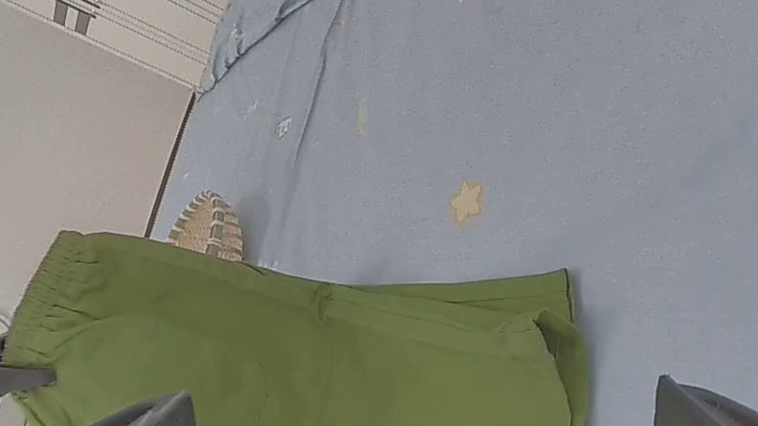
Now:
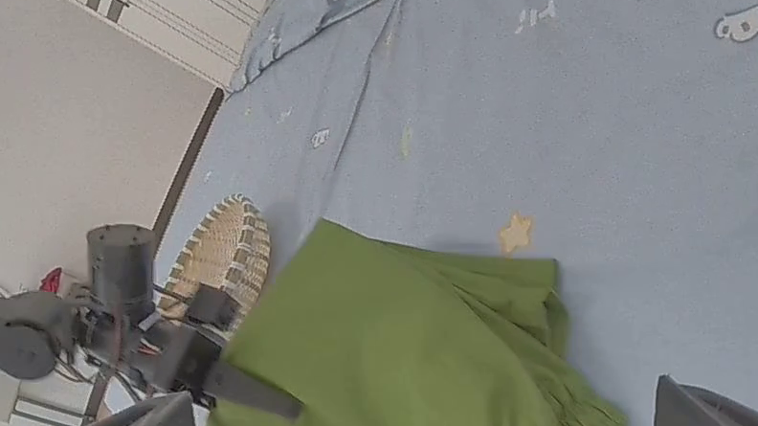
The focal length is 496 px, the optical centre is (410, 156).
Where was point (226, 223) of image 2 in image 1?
[198, 221]
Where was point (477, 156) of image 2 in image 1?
[427, 127]
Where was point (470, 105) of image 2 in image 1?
[419, 78]
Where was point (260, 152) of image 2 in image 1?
[231, 148]
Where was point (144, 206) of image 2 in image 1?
[134, 215]
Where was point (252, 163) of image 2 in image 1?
[223, 159]
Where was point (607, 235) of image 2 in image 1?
[553, 192]
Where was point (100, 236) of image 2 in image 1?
moved
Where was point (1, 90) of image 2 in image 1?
out of view
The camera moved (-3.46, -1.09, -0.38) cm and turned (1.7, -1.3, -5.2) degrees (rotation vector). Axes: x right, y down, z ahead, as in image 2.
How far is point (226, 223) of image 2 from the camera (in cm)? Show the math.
Same point in image 1: (198, 221)
Lens distortion: too large to triangulate
Depth by eye ≈ 78.8 cm
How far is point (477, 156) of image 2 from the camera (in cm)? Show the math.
Same point in image 1: (427, 127)
Lens distortion: small
Without the rotation = (427, 127) rotated by (-1.7, 1.3, 5.2) degrees = (440, 144)
Parallax in x = 440 − 477 = -37 px
Pixels from centre = 440 − 410 = 30 px
Depth = (focal length × move right − pixels from centre × move ahead) ÷ parallax = (496 × (-3.46) − 30 × (-0.38)) ÷ (-37) = (-1716.16 − (-11.4)) ÷ (-37) = -1704.76 ÷ (-37) = 46.1 cm
